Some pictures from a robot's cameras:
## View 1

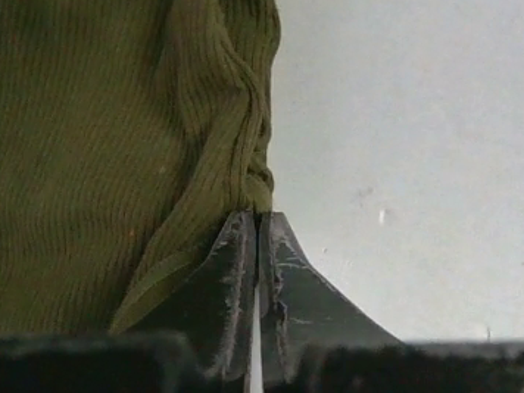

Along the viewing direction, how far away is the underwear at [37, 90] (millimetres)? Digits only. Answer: 168
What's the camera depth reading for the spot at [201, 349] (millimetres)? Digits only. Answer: 75
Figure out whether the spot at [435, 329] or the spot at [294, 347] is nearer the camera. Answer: spot at [294, 347]
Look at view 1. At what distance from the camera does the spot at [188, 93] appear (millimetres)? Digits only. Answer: 155
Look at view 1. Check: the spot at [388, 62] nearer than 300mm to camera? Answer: Yes
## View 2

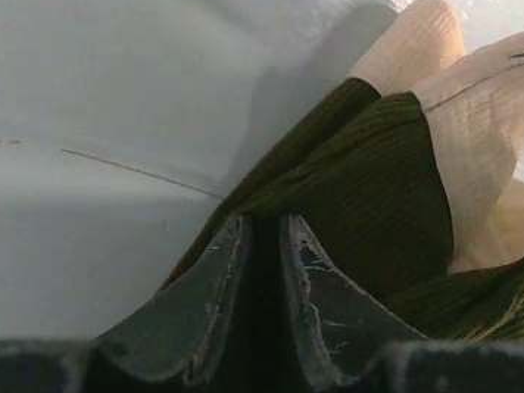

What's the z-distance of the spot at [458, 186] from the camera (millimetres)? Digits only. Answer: 164
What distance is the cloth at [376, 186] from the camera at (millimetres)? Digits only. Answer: 154
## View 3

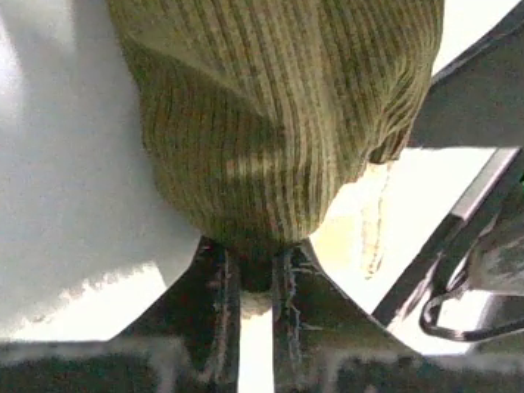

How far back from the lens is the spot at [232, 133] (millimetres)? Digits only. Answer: 102
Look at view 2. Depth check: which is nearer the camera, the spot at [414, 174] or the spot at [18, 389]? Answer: spot at [18, 389]
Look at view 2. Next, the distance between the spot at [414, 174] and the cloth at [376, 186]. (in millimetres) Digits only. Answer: 11
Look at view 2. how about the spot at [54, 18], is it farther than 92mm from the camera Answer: Yes
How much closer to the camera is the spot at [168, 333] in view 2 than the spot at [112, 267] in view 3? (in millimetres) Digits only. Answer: 48
